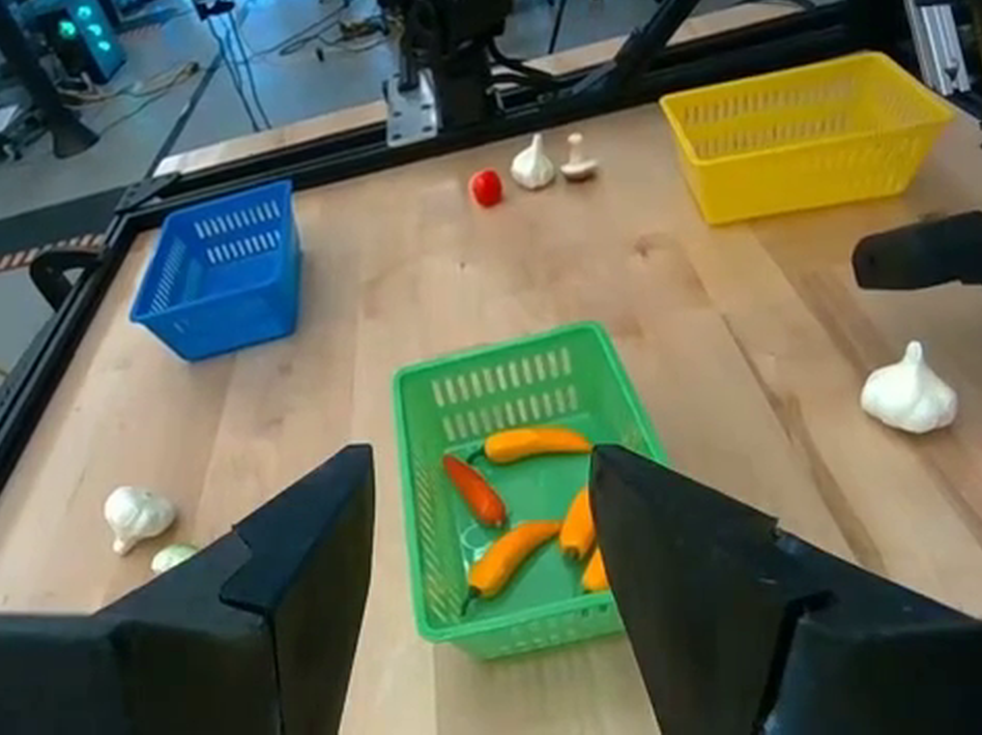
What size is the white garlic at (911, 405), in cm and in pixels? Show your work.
Actual size ~ 3.3 cm
Endpoints: (885, 368), (929, 430)
Size in the image = sqrt((929 - 885)**2 + (430 - 368)**2) = 76 px
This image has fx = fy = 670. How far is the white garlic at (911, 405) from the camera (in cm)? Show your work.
Depth = focal length * actual size / size in the image = 670 * 3.3 / 76 = 29.1 cm
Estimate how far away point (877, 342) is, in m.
0.364
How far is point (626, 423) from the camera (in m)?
0.312
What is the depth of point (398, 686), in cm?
29.6
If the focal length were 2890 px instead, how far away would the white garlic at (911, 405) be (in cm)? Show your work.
Depth = focal length * actual size / size in the image = 2890 * 3.3 / 76 = 125.5 cm
